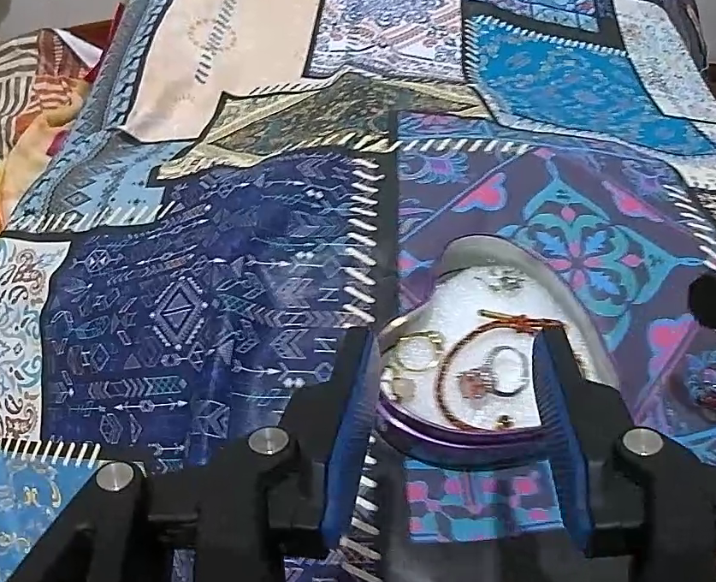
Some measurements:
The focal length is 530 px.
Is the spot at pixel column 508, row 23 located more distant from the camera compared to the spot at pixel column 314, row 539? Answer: yes
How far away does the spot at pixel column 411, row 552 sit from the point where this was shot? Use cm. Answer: About 18.0 cm from the camera.
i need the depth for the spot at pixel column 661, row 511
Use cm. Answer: About 6.1 cm from the camera.
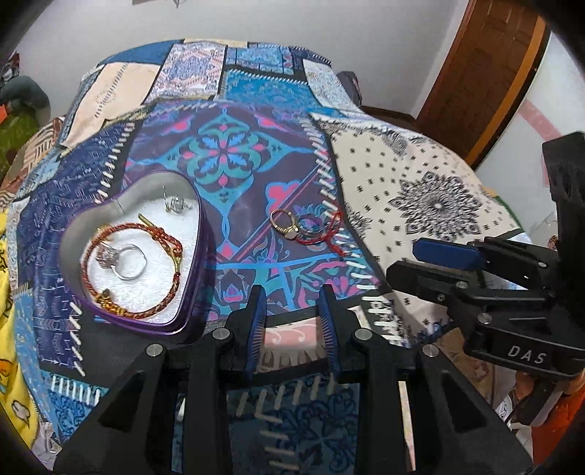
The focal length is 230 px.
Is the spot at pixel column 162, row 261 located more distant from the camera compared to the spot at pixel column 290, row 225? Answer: no
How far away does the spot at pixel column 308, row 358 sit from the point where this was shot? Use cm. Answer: About 11.4 cm from the camera.
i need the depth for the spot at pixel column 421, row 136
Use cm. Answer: About 29.9 cm from the camera.
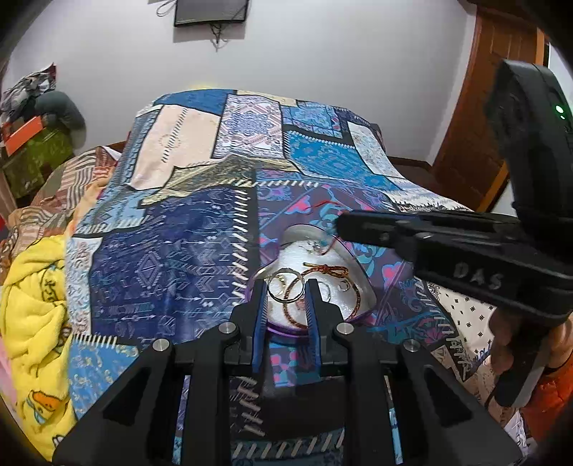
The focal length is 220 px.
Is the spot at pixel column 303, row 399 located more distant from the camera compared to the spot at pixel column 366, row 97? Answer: no
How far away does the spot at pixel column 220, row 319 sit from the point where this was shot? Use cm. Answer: About 15.8 cm from the camera.
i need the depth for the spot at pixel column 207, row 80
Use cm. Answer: About 101.7 cm from the camera.
